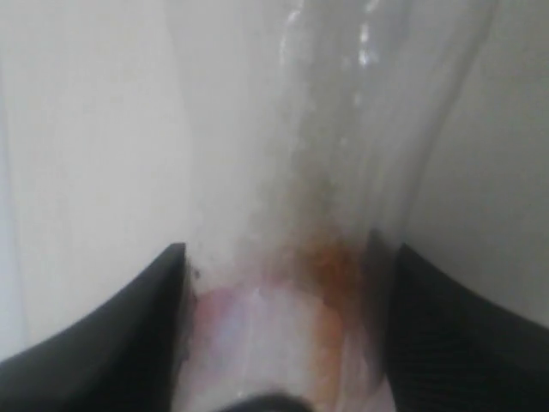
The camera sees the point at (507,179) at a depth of 4.0 inches.
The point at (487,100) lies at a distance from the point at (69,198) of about 7.7 inches.
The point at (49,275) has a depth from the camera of 10.0 inches.
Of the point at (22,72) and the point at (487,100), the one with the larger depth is the point at (22,72).
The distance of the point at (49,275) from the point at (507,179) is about 9.8 inches.
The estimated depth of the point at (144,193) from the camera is 7.2 inches.
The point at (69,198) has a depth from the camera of 8.6 inches.
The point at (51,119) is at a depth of 8.3 inches.
